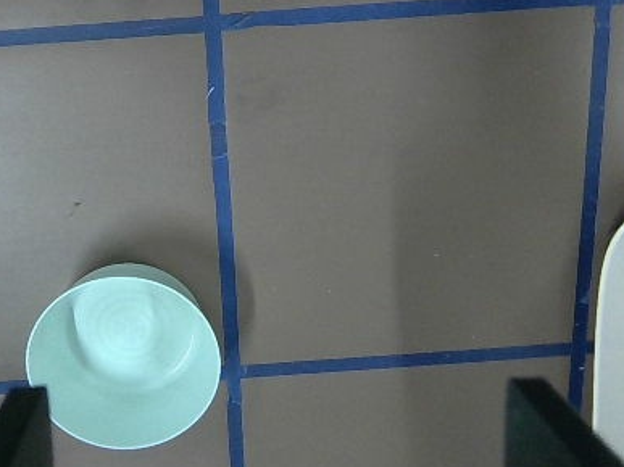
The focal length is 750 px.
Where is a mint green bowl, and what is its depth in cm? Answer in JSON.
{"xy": [123, 353], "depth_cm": 50.2}
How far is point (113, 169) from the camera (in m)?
0.471
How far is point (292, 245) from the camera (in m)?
0.486
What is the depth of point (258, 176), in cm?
47.3
